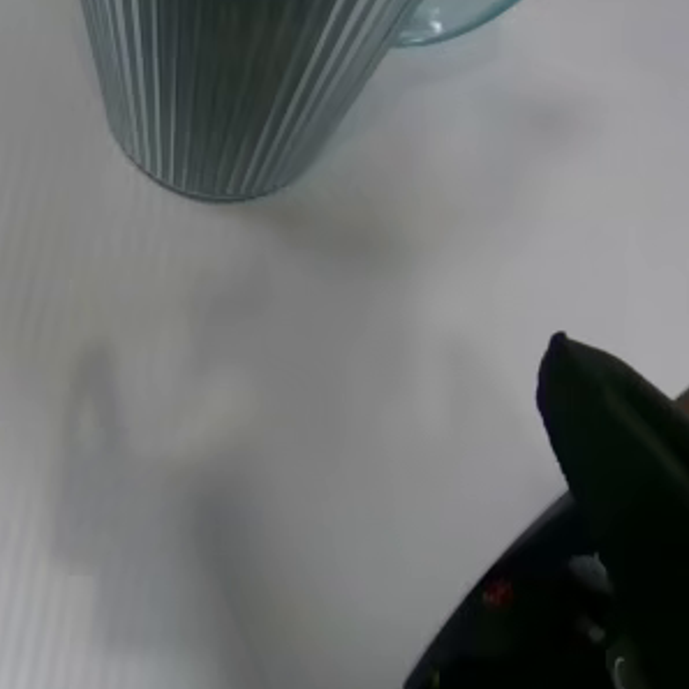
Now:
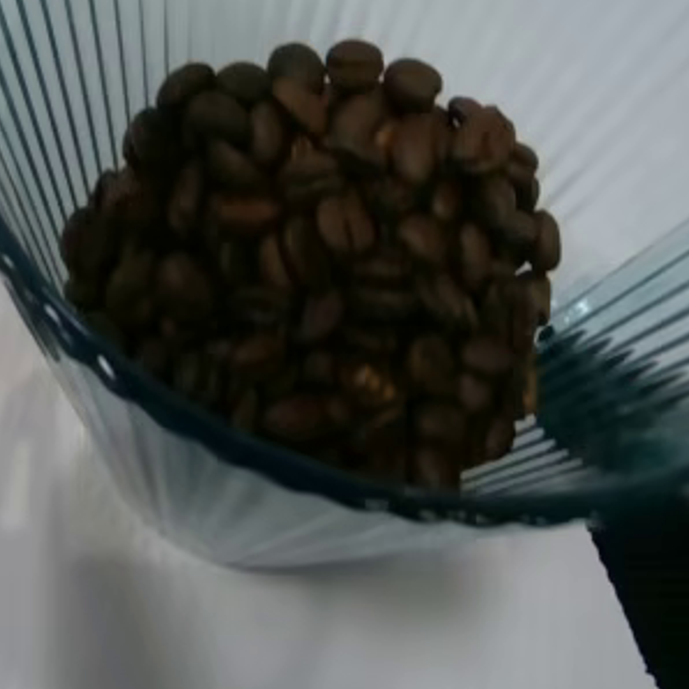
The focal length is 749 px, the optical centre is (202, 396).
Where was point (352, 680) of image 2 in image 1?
[259, 258]
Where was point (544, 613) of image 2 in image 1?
[395, 225]
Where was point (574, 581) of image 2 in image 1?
[419, 206]
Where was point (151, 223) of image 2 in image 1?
out of view
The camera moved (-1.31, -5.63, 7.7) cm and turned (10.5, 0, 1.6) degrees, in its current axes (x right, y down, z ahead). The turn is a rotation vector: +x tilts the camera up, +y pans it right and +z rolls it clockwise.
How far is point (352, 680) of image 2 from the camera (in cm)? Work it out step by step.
Match in image 1: (259, 258)
Lens distortion: small
Corrected for the turn = (259, 258) rotated by (-10.5, 0, -1.6) degrees = (256, 395)
Parallax in y = 395 - 680 = -285 px
Pixels from centre = 395 - 396 = -1 px
Depth = (focal length × move down - pixels from centre × move ahead) / parallax = (749 × (-5.63) - (-1) × 7.7) / (-285) = (-4216.87 - (-7.7)) / (-285) = -4209.17 / (-285) = 14.8 cm
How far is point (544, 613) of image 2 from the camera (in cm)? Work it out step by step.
Match in image 1: (395, 225)
Lens distortion: small
Corrected for the turn = (395, 225) rotated by (-10.5, 0, -1.6) degrees = (387, 360)
Parallax in y = 360 - 613 = -253 px
Pixels from centre = 360 - 396 = -36 px
Depth = (focal length × move down - pixels from centre × move ahead) / parallax = (749 × (-5.63) - (-36) × 7.7) / (-253) = (-4216.87 - (-277.2)) / (-253) = -3939.67 / (-253) = 15.6 cm
